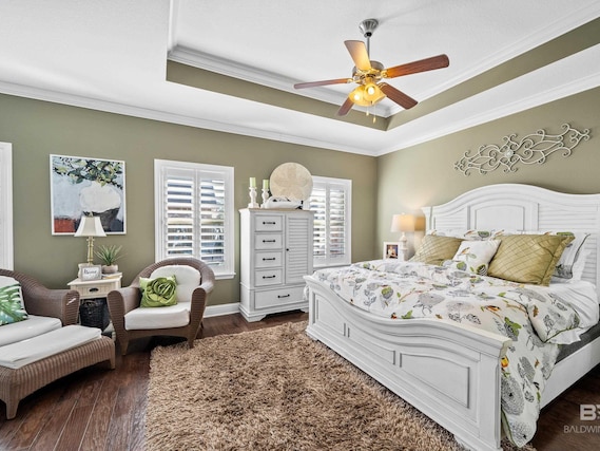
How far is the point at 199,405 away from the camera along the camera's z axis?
6.78 feet

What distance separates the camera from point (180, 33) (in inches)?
107

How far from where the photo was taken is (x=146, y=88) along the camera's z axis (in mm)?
3163

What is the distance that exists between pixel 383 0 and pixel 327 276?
241 cm

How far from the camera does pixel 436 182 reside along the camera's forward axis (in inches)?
166

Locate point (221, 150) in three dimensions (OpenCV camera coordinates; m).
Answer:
(-1.08, -1.05, 4.17)

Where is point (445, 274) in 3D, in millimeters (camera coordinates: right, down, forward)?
(1292, 429, 2531)

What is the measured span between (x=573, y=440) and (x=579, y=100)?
2.96 metres

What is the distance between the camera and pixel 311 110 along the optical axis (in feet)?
12.3

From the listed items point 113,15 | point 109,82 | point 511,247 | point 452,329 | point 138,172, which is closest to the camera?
point 452,329

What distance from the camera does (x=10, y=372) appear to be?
201 cm

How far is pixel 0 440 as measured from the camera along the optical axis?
71.3 inches

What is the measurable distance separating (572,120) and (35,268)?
18.9ft

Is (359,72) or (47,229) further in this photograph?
(47,229)

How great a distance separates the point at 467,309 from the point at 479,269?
1.14 meters

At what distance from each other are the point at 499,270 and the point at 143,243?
3.92m

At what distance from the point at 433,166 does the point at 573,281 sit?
230cm

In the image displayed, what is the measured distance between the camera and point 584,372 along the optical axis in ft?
7.21

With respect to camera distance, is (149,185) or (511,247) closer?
(511,247)

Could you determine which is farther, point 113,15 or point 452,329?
point 113,15

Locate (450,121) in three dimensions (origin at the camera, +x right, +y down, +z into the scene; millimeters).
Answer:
(2043, -1394, 3858)

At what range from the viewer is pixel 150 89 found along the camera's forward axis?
10.4ft

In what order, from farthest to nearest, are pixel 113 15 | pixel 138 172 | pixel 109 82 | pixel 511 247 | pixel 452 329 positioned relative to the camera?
pixel 138 172 > pixel 109 82 > pixel 511 247 > pixel 113 15 > pixel 452 329
